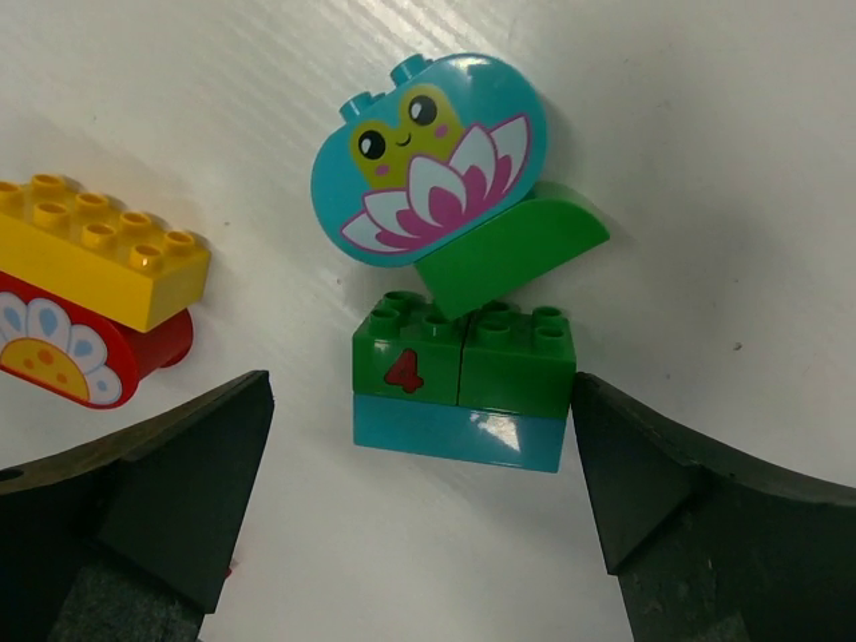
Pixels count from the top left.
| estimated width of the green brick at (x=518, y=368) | 3 centimeters |
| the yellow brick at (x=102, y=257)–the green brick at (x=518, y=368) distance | 13 centimeters |
